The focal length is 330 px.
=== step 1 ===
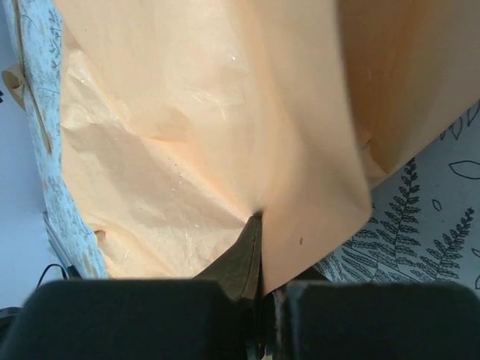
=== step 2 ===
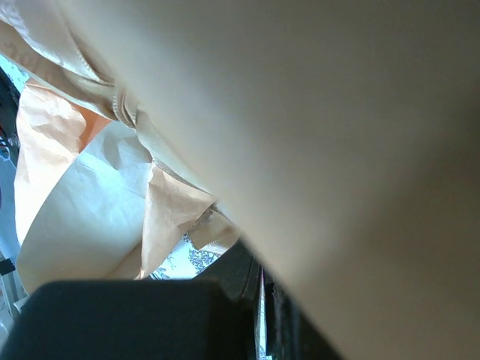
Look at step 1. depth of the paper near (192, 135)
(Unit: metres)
0.186 m

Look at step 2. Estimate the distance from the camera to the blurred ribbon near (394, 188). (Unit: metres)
0.091 m

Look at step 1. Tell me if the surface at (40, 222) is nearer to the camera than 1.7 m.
yep

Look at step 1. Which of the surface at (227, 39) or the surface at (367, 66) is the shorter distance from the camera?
the surface at (367, 66)

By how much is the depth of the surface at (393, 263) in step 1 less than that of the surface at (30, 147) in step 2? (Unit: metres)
0.026 m

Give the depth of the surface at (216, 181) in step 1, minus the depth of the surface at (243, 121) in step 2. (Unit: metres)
0.071 m

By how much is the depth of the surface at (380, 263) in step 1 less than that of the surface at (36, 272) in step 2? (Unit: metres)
0.038 m

